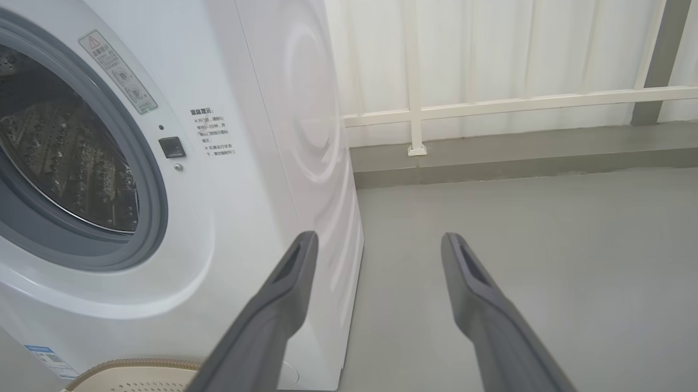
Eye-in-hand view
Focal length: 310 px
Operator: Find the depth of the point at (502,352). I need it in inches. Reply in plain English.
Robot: The point at (502,352) has a depth from the camera of 2.5 in.
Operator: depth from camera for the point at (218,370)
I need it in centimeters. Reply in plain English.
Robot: The point at (218,370) is at a depth of 6.1 cm.
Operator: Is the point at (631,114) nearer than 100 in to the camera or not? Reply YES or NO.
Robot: YES
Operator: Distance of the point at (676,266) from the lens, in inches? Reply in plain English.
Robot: The point at (676,266) lies at roughly 24.7 in from the camera.
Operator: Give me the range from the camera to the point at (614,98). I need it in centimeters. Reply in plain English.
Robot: The camera is separated from the point at (614,98) by 102.7 cm.
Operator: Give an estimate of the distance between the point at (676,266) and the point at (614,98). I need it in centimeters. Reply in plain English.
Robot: Going straight from the point at (676,266) to the point at (614,98) covers 66.3 cm.
